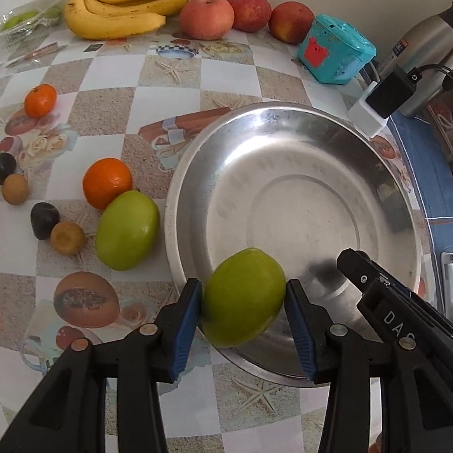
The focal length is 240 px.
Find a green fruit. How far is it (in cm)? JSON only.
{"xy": [243, 298], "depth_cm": 9.2}
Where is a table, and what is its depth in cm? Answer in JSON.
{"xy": [112, 135], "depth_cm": 17.3}
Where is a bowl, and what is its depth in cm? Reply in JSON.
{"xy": [178, 220], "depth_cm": 13.8}
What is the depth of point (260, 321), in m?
0.093
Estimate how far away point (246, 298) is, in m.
0.092
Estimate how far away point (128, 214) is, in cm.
12.7
